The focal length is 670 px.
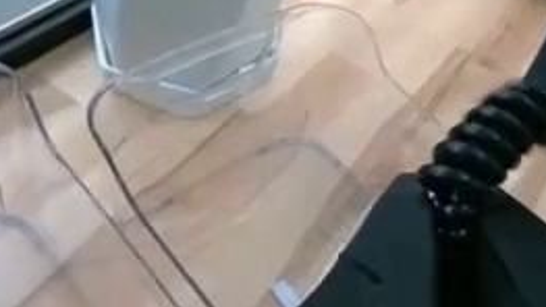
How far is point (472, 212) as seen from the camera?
89mm

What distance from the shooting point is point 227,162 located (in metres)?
0.449

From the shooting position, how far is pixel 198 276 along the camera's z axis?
0.396 meters

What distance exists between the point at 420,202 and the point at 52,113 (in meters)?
0.400

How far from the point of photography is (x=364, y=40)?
54.2 cm

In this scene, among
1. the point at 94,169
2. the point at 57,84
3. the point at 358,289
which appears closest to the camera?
the point at 358,289

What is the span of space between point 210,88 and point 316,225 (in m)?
0.117

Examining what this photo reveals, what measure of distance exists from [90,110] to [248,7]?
0.129 metres

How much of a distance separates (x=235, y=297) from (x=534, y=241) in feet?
1.062

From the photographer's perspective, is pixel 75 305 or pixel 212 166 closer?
pixel 75 305

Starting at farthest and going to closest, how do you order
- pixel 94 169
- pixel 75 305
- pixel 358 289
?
pixel 94 169
pixel 75 305
pixel 358 289

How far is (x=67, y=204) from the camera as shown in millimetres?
418

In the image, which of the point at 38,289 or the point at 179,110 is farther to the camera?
the point at 179,110

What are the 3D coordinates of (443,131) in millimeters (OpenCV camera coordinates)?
(126, -16, 488)

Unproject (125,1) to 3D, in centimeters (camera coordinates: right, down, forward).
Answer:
(-8.2, -8.7, 39.5)

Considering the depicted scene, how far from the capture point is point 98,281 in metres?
0.390

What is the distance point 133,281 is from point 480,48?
0.336m

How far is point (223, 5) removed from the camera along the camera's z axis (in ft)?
1.319

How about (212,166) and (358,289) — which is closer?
(358,289)

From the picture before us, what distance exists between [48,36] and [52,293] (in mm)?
190

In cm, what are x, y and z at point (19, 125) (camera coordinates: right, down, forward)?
(-15.4, -1.9, 45.0)

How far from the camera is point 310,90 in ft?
1.635

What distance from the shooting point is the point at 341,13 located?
56.0cm
